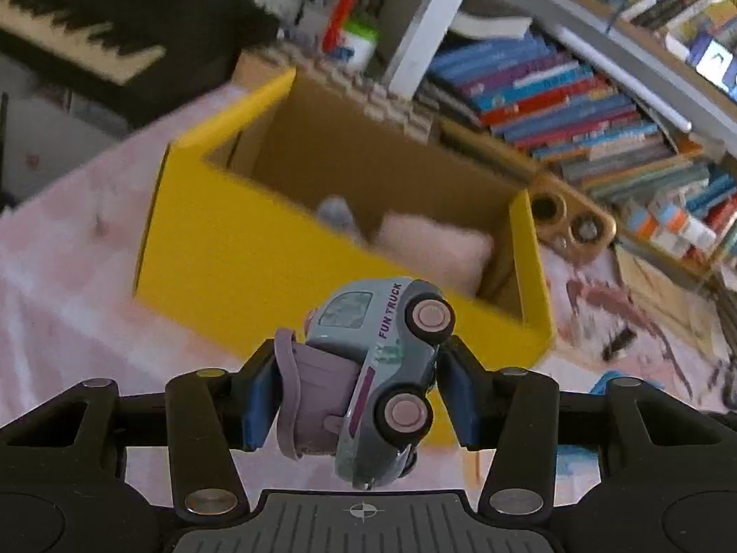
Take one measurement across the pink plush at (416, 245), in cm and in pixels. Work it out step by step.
True span ≈ 9.5 cm
Endpoints: (377, 232), (485, 269)
Span in pixels = √((485 − 377)² + (269 − 232)²) = 114 px
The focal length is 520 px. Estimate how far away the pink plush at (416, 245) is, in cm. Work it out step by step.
Depth = focal length × true span ÷ span in pixels = 520 × 9.5 ÷ 114 = 43.3 cm
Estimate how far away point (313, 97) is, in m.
0.447
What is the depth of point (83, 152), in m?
1.017
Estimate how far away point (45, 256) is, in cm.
30.0
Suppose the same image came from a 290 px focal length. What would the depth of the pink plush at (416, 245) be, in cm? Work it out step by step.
Depth = focal length × true span ÷ span in pixels = 290 × 9.5 ÷ 114 = 24.2 cm
